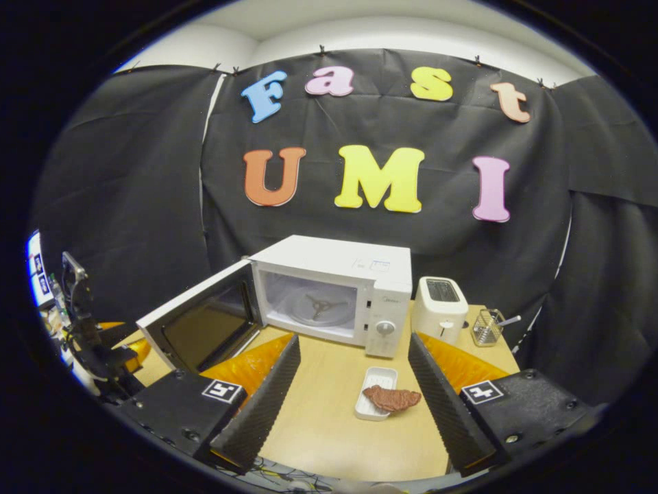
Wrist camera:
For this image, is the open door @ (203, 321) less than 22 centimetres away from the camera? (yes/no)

No.

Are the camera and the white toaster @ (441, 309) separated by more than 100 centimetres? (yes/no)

No.

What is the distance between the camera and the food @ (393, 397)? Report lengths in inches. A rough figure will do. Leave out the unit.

13

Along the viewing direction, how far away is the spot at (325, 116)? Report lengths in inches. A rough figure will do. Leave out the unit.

33

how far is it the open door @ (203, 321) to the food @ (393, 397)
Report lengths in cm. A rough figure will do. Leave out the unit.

44

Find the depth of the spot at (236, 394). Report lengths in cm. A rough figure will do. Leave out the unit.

6

